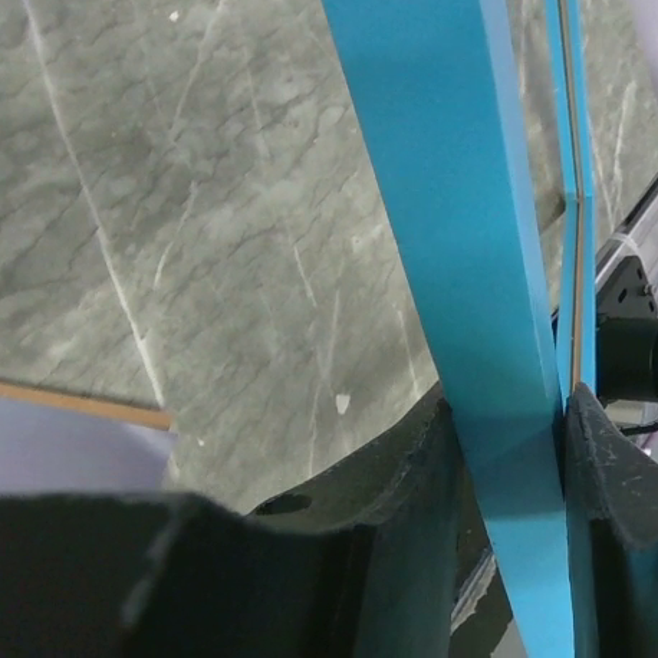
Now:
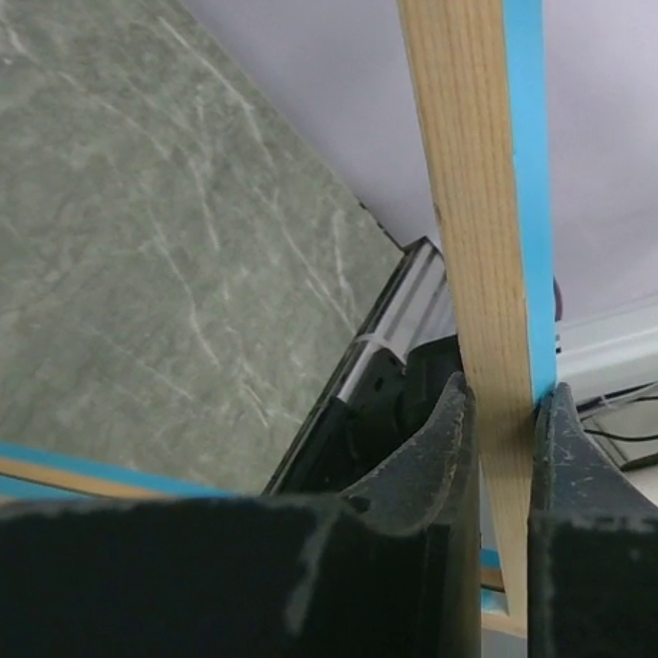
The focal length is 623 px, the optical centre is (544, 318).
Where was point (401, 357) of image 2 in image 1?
[648, 273]
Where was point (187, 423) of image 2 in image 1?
hidden
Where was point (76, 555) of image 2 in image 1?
on the gripper
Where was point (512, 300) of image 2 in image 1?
moved
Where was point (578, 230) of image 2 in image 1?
out of view
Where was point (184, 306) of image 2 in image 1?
hidden
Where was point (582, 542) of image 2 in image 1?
on the gripper
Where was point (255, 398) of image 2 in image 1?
hidden
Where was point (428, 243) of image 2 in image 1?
out of view
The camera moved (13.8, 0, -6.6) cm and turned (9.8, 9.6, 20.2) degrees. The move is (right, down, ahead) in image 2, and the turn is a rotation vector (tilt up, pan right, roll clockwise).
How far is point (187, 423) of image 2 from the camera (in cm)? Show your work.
Match in image 1: hidden, so can't triangulate
Depth ≈ 42.2 cm
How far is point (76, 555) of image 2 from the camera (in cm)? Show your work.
Match in image 1: it moves with the camera, so can't triangulate
Depth ≈ 3.2 cm
